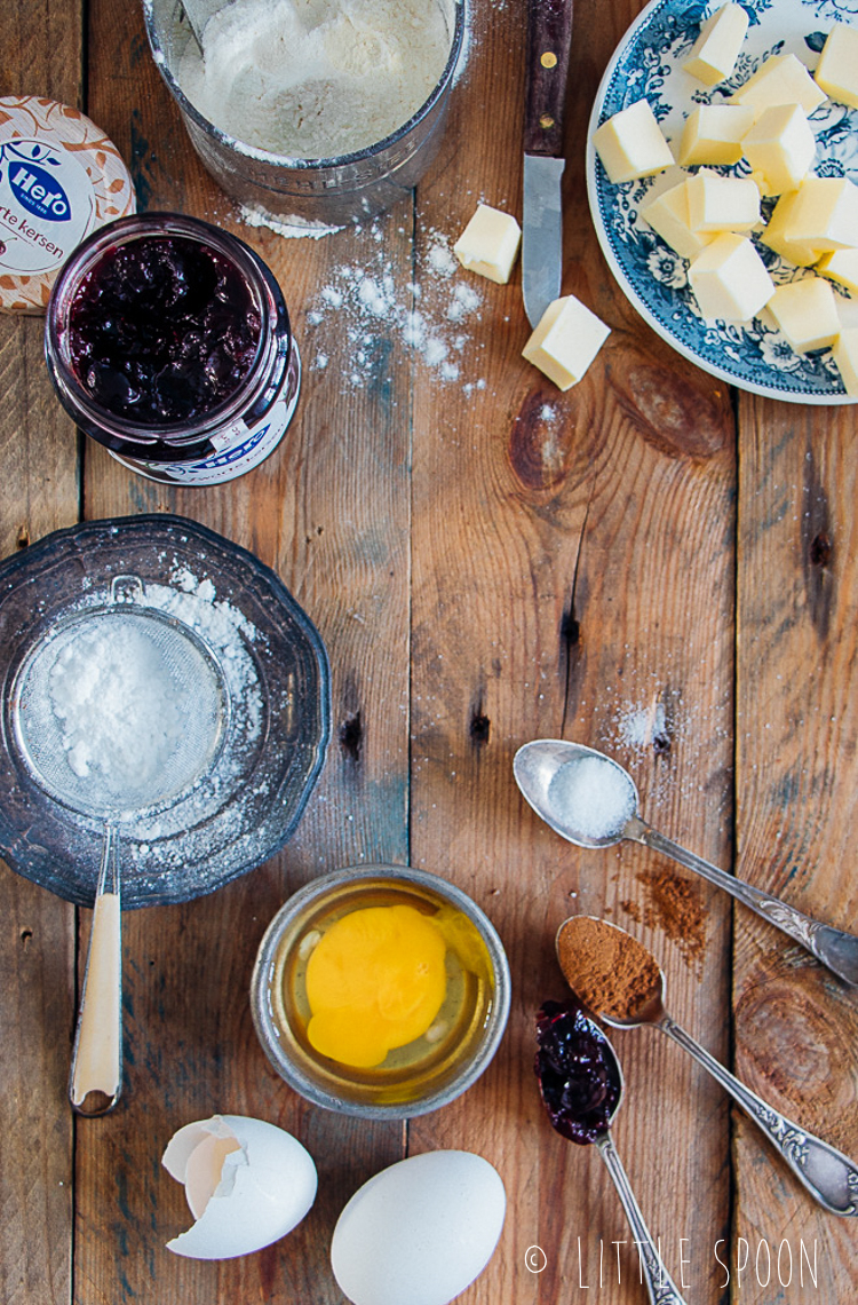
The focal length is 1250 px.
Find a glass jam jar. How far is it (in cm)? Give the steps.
Location: (174, 348)
Edges: (98, 231), (249, 468)
Span in the image = √((249 − 98)² + (468 − 231)²) = 281 px
Real span ≈ 8.2 cm
Depth = focal length × real span / span in the image = 1250 × 8.2 / 281 = 36.5 cm
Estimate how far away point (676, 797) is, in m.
0.43
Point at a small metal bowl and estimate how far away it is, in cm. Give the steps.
Location: (415, 1061)
Edges: (259, 957), (501, 1035)
Span in the image = √((501 − 259)² + (1035 − 957)²) = 254 px
Real span ≈ 8.2 cm
Depth = focal length × real span / span in the image = 1250 × 8.2 / 254 = 40.4 cm
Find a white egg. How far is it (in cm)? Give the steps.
Location: (239, 1185)
Edges: (177, 1255), (285, 1131)
Span in the image = √((285 − 177)² + (1255 − 1131)²) = 164 px
Real span ≈ 5.1 cm
Depth = focal length × real span / span in the image = 1250 × 5.1 / 164 = 38.9 cm
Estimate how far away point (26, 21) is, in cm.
42.6
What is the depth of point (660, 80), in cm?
41.4
